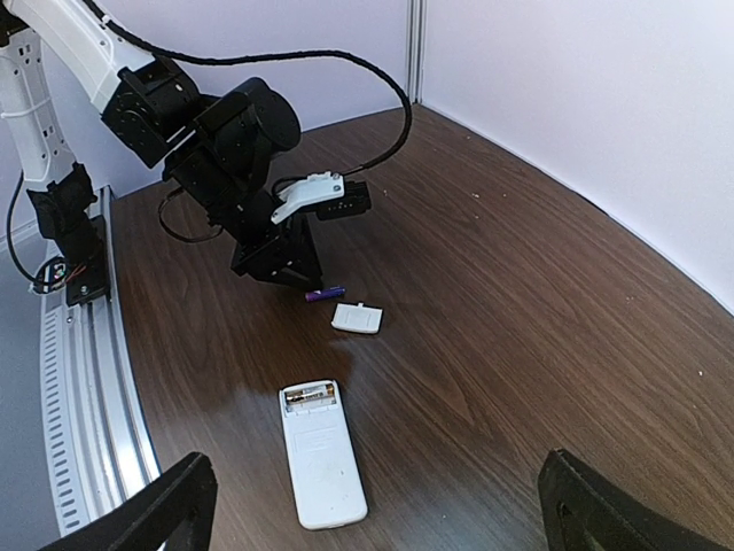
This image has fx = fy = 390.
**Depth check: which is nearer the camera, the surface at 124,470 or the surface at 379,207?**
surface at 124,470

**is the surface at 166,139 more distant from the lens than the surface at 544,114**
No

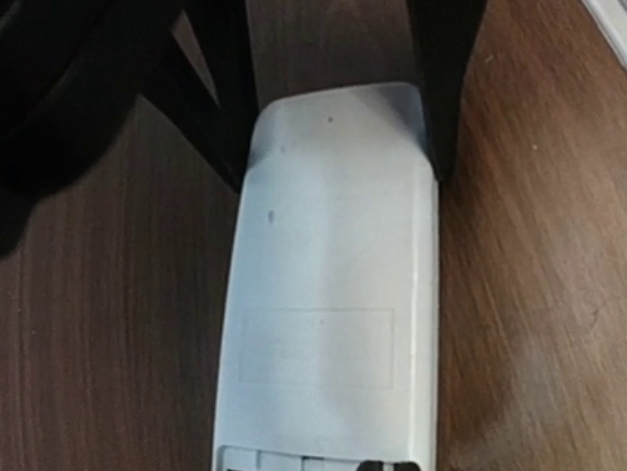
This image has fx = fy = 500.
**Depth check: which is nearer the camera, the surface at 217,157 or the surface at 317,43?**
surface at 217,157

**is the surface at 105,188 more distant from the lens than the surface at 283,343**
Yes

